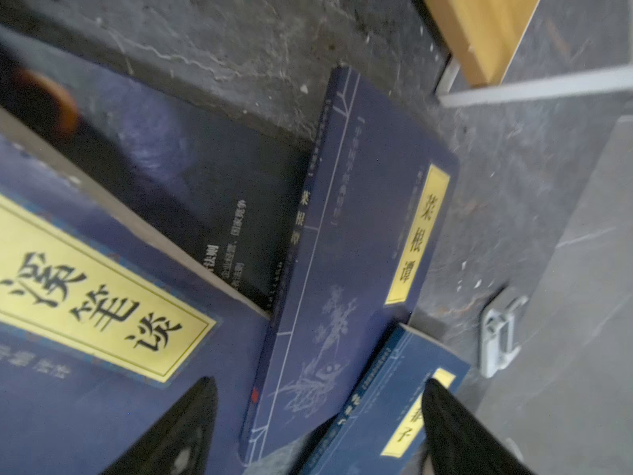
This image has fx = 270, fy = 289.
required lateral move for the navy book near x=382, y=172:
Right
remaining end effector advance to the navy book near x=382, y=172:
8 cm
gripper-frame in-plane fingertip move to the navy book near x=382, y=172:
4 cm to the right, 5 cm up
